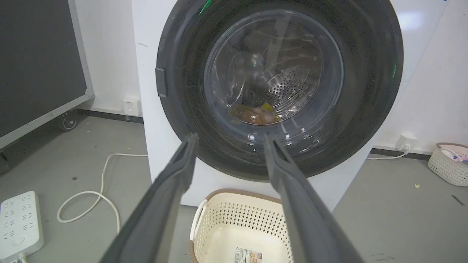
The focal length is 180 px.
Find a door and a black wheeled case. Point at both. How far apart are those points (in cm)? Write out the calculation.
Door: at (366, 73), depth ~ 34.7 cm
Black wheeled case: at (36, 62), depth ~ 70.7 cm
Offset across the image ~ 110.6 cm
Depth offset = 70.7 - 34.7 = 36.0 cm
Straight-line distance = sqrt(offset across the image**2 + depth offset**2) = sqrt(110.6**2 + 36.0**2) = 116.3 cm
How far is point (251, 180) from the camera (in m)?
0.489
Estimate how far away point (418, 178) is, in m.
0.935
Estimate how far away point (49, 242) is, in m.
0.500
